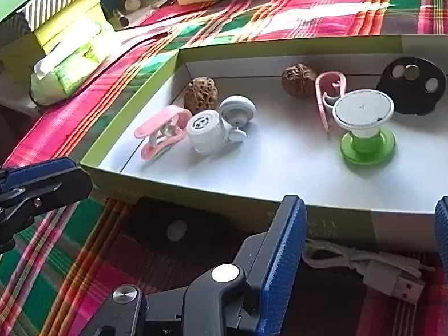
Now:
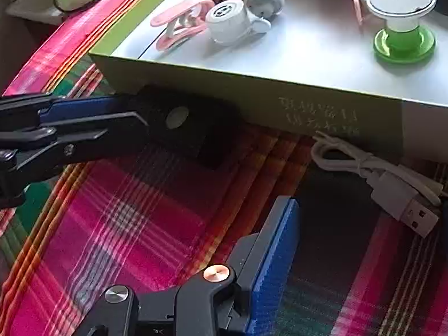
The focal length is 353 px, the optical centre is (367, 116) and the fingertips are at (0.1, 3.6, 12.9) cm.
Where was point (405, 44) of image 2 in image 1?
[369, 147]
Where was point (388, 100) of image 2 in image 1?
[359, 212]
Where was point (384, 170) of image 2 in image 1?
[369, 260]
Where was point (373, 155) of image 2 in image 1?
[357, 249]
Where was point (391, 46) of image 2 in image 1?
[356, 150]
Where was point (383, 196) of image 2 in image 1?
[373, 280]
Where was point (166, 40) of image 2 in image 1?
[150, 150]
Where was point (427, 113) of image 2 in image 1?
[394, 218]
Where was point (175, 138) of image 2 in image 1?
[175, 246]
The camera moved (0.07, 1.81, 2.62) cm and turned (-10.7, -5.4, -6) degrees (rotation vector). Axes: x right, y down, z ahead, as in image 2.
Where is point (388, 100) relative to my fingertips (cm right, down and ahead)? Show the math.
Match in image 1: (359, 212)
Lens distortion: too large to triangulate
Estimated depth ≈ 11.9 cm
Right of the camera = (x − centre x) × depth / focal length = (388 − 367) × 11.9 / 353 = 0.7 cm
Down from the camera = (y − centre y) × depth / focal length = (100 − 116) × 11.9 / 353 = -0.5 cm
From the fingertips = (right, down, depth) − fingertips = (0.7, -0.5, 11.9) − (0.1, 3.6, 12.9) = (0.6, -4.1, -1.0) cm
Between the fingers? no
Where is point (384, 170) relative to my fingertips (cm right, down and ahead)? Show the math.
Match in image 1: (369, 260)
Lens distortion: too large to triangulate
Estimated depth ≈ 13.0 cm
Right of the camera = (x − centre x) × depth / focal length = (384 − 367) × 13.0 / 353 = 0.6 cm
Down from the camera = (y − centre y) × depth / focal length = (170 − 116) × 13.0 / 353 = 2.0 cm
From the fingertips = (right, down, depth) − fingertips = (0.6, 2.0, 13.0) − (0.1, 3.6, 12.9) = (0.5, -1.6, 0.1) cm
Between the fingers? maybe
